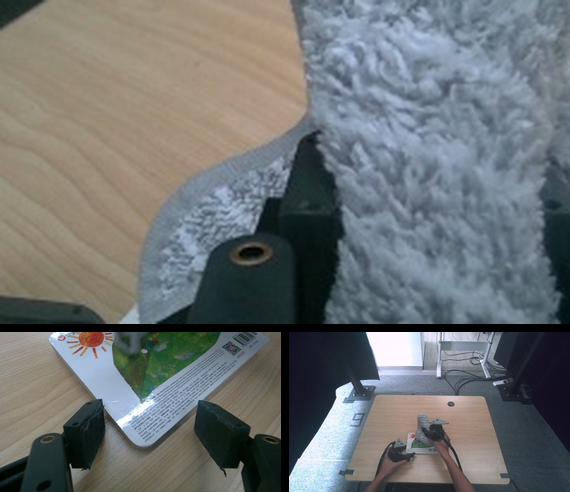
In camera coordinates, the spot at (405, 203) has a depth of 71 mm.
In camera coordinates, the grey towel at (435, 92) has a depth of 71 mm.
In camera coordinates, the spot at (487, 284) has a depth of 67 mm.
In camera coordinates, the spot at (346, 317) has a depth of 73 mm.
